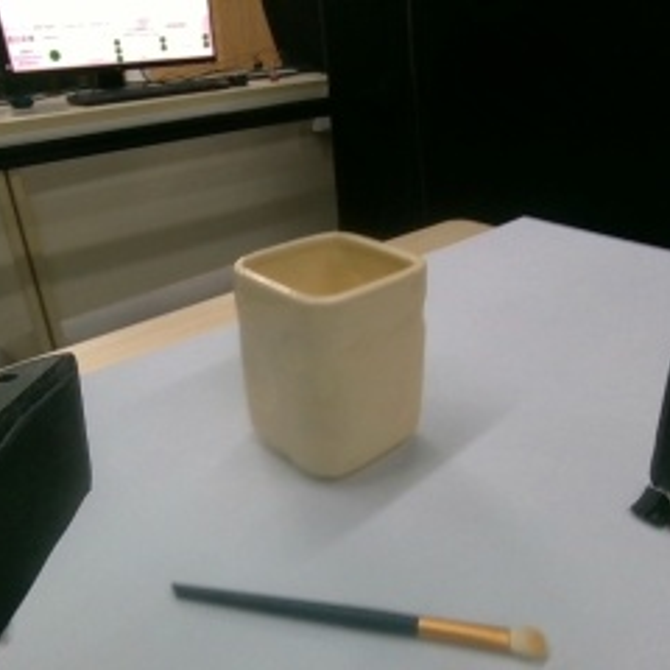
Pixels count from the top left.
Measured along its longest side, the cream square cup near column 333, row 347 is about 14.0 centimetres.
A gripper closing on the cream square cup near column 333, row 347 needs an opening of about 9.8 centimetres.
